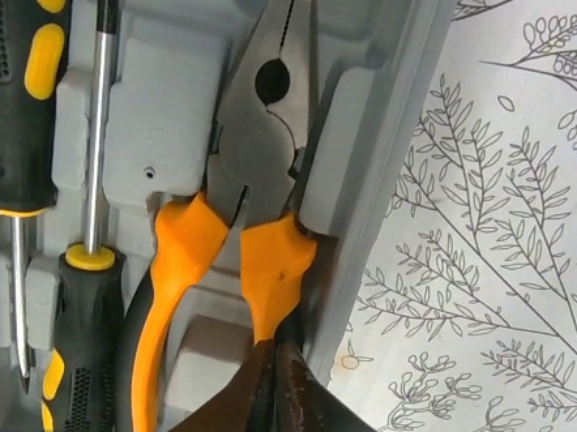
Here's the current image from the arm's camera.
Scanning the image like a line of Arabic text, which would you come to first, the pliers near (268, 103) or the black-and-orange screwdriver near (9, 9)?
The pliers.
Someone meant to say 'the right one' of the pliers near (268, 103) and the black-and-orange screwdriver near (9, 9), as the camera sees them, but said 'the left one' by mistake. Which did they intend, the pliers near (268, 103) or the black-and-orange screwdriver near (9, 9)?
The pliers.
If paint floods the photo upward from the bottom, does the pliers near (268, 103) stay clear of it longer than the black-and-orange screwdriver near (9, 9)?
No.
